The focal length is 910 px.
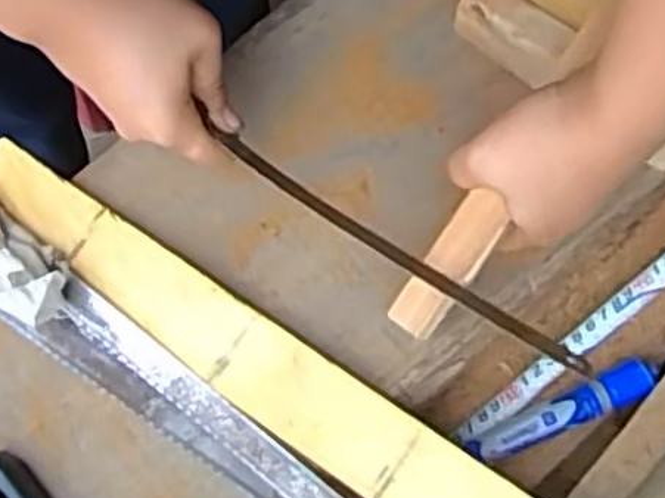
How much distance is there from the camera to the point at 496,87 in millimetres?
530

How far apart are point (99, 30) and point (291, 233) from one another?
0.506 ft

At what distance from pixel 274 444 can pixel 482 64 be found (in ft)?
0.80

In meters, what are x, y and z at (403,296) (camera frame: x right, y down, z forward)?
(0.033, 0.023, 0.454)

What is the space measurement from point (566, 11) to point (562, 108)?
0.11 m

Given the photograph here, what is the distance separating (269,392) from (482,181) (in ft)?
0.50

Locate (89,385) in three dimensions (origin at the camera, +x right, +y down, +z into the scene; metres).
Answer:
(-0.131, 0.072, 0.479)

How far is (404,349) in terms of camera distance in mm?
488

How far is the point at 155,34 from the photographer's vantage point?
0.43 meters

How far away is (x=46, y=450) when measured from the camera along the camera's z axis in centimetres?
46.8

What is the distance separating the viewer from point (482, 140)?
426 millimetres

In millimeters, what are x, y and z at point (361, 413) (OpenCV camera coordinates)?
(13, 82, 468)

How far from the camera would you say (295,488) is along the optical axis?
46.4 cm

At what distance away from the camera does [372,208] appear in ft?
1.69

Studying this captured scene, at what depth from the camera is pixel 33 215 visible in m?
0.48

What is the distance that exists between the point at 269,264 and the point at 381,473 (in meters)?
0.12

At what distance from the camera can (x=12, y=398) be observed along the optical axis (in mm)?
478
